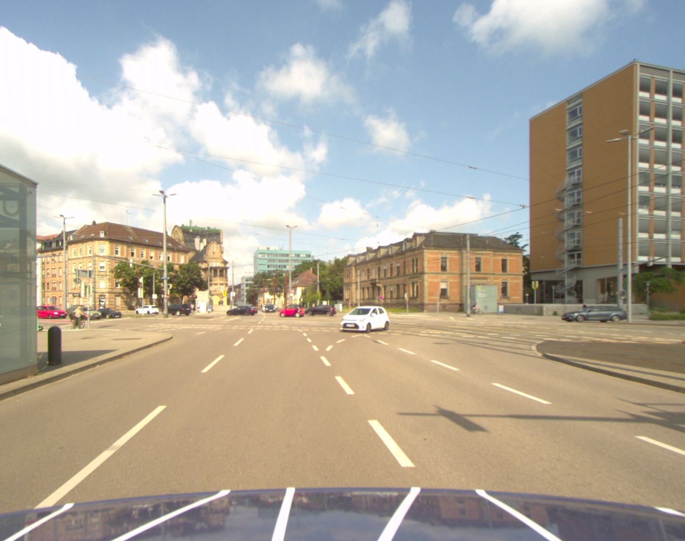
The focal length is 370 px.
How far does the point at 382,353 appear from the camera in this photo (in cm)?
1243

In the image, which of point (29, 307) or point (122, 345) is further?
point (122, 345)

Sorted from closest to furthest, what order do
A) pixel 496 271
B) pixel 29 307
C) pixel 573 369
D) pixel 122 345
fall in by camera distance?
pixel 29 307
pixel 573 369
pixel 122 345
pixel 496 271

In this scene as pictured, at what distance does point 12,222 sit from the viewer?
6651mm

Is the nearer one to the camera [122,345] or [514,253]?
[122,345]

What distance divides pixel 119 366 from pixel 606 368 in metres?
12.8

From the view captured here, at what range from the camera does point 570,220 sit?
72849mm

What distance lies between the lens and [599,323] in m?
28.3

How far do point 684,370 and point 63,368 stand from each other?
1612cm

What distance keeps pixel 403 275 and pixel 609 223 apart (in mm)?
32377

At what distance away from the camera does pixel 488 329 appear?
22.9 metres

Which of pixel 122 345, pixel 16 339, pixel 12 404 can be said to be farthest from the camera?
pixel 122 345

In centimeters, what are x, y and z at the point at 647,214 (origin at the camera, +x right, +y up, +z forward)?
(4426, 776, 6272)

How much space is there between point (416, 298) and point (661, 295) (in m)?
33.7

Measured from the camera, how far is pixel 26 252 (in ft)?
23.0

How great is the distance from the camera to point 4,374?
19.9 feet

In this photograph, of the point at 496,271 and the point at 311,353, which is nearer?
the point at 311,353

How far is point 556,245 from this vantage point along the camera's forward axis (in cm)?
7497

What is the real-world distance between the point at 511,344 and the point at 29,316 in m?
16.2

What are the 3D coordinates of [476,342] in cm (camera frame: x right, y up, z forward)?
(552, -310, 1643)

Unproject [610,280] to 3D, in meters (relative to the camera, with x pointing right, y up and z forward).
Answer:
(42.67, -1.99, 67.20)

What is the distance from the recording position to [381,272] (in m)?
79.7

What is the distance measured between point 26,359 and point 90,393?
170cm
